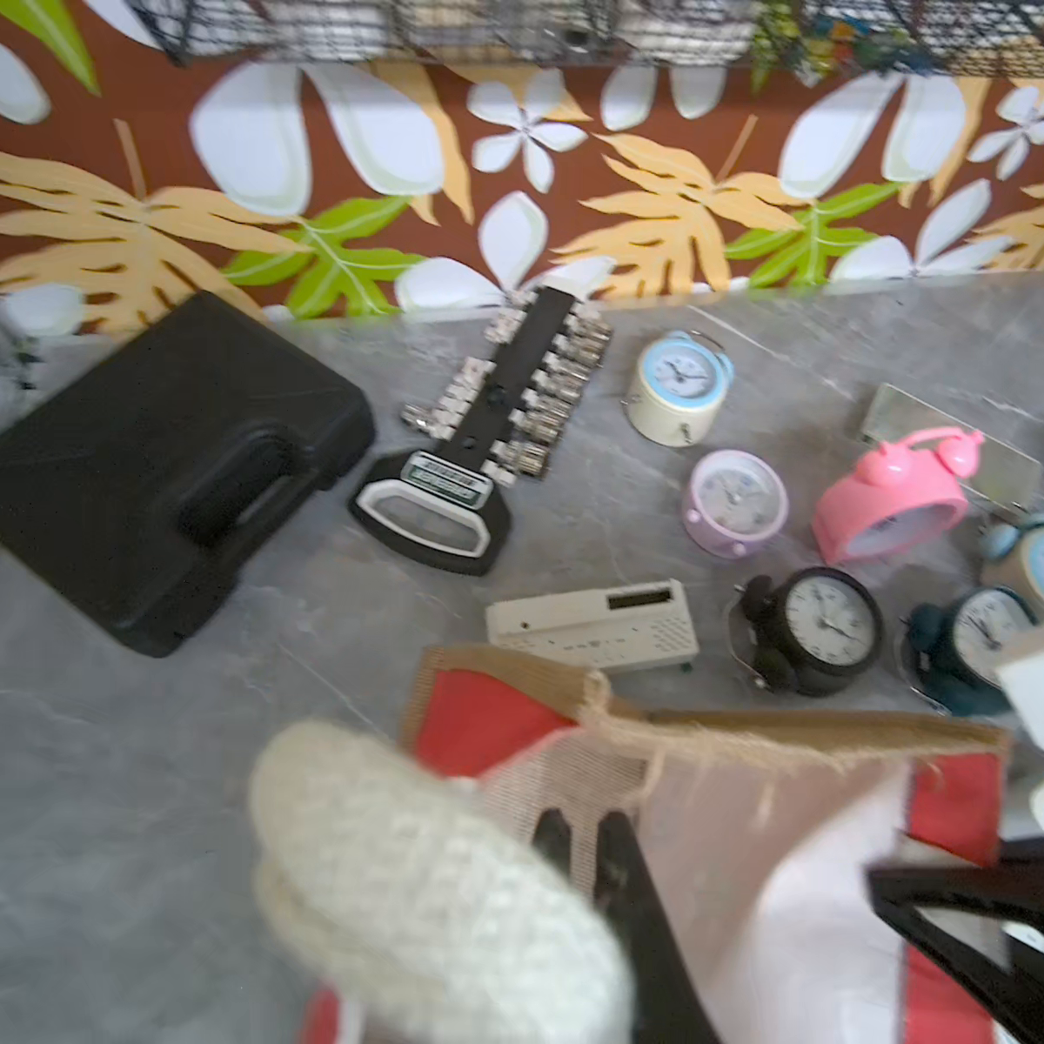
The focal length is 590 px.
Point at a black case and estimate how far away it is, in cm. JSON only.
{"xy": [139, 484], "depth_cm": 40.8}
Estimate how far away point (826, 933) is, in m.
0.227
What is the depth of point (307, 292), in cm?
57.7
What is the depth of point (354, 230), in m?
0.534
